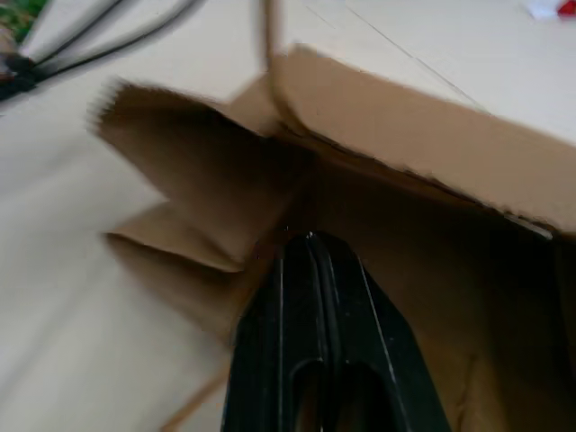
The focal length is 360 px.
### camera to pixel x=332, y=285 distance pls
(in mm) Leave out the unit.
66

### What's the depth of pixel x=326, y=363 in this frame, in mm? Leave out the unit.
55

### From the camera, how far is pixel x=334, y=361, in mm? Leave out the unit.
56

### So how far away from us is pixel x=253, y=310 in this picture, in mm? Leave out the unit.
64

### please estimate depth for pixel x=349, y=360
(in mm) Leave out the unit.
55

